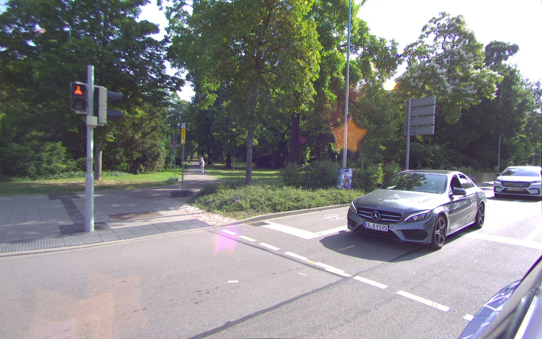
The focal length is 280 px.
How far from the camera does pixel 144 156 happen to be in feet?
77.6

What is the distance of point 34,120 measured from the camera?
552 inches

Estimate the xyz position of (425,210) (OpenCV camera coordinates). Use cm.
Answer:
(282, 75, 501)

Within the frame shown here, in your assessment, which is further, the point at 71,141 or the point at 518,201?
the point at 71,141

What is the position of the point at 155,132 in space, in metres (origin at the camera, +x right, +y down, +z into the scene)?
(-9.00, -2.61, 22.46)

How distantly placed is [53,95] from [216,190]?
9.98m

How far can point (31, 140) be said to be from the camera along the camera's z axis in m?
18.7

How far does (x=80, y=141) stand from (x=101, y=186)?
808 centimetres

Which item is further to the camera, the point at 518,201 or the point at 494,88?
the point at 494,88

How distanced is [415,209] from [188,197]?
846 cm

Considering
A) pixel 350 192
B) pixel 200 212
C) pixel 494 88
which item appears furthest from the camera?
pixel 494 88

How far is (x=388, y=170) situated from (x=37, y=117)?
17.7 metres

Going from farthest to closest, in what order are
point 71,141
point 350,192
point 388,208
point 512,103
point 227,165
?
point 227,165
point 512,103
point 71,141
point 350,192
point 388,208

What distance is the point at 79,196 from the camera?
34.2ft

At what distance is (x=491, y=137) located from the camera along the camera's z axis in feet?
103

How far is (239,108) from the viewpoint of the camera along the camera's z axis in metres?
11.7

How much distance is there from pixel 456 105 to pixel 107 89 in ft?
79.7

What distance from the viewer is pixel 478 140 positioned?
30669 mm

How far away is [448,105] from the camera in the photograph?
22.5m

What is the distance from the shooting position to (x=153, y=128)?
2194 cm

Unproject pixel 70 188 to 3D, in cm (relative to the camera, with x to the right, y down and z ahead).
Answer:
(-919, 102, 1307)

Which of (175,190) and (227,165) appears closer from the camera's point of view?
(175,190)

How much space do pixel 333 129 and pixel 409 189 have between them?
2717 centimetres
